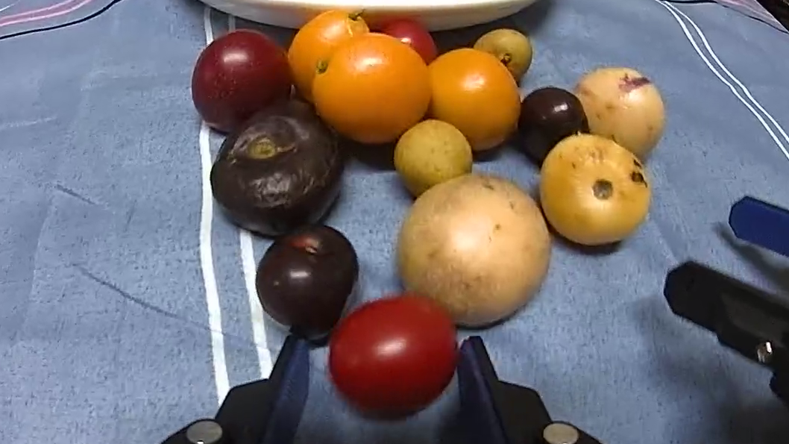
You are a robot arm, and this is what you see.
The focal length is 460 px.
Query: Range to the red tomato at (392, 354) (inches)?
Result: 4.0 inches
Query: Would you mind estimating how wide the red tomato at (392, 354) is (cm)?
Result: 3.0 centimetres
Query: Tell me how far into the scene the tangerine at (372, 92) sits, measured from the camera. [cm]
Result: 13.9 centimetres
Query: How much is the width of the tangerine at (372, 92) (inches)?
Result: 1.4 inches
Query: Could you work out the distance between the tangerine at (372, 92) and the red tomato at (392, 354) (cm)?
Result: 8.1 centimetres
